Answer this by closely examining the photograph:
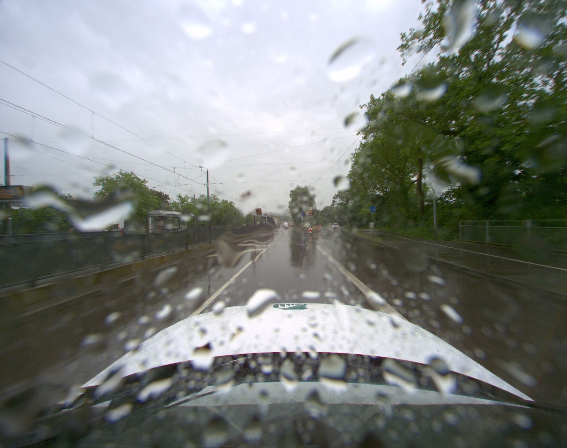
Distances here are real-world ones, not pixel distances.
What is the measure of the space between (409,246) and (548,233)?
16.7 ft

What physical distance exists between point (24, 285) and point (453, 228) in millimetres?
19571

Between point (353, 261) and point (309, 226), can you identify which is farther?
point (309, 226)

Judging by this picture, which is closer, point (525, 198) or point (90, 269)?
point (90, 269)

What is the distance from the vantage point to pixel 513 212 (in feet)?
35.0

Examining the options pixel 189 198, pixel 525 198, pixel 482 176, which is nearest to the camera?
pixel 482 176

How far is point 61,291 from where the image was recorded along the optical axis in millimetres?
4245

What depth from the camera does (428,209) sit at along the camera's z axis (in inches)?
861

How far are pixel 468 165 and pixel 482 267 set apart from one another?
7679 millimetres

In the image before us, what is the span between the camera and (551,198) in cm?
971

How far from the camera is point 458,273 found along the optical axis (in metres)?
6.45

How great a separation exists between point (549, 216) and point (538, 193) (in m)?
1.15

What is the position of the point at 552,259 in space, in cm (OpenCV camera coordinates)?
(1061, 145, 848)

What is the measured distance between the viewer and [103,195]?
38150 millimetres

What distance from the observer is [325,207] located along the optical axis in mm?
29018

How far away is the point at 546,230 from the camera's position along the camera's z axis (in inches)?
380

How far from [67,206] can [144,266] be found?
3482cm

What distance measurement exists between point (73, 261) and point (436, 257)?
11.1 meters

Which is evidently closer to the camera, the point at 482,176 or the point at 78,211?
the point at 482,176

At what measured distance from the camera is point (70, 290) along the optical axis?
4422 mm

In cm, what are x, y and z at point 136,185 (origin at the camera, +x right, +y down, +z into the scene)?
(-2630, -642, 3706)

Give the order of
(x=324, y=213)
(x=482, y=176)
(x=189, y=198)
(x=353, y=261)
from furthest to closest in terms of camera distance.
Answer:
(x=189, y=198), (x=324, y=213), (x=482, y=176), (x=353, y=261)

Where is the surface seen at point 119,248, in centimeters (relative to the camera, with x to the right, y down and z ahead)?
(-468, 72, 592)
